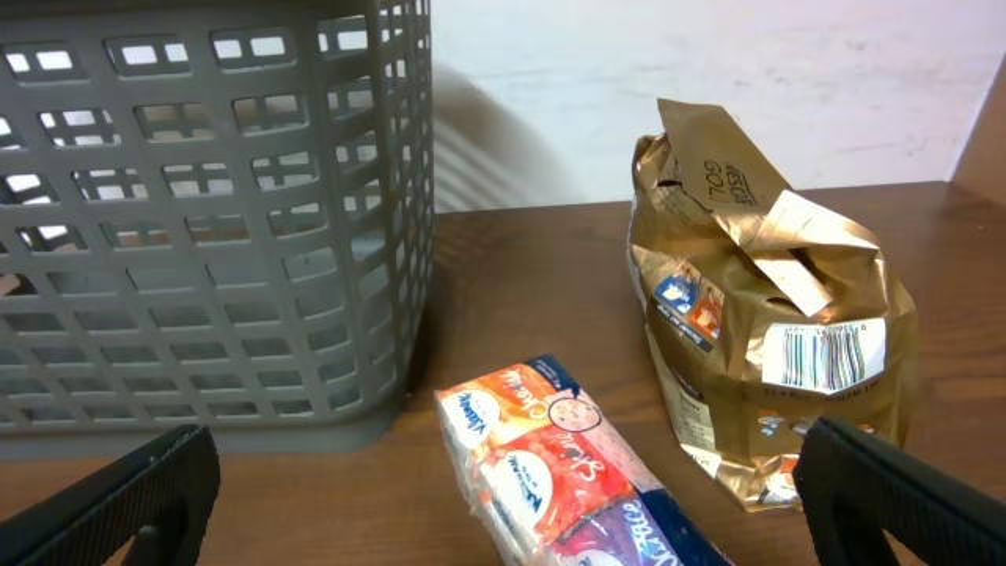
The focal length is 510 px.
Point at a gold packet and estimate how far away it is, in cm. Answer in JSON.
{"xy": [777, 301], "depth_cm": 21.4}
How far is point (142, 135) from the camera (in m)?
0.184
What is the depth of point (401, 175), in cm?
26.8
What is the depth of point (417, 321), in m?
0.368
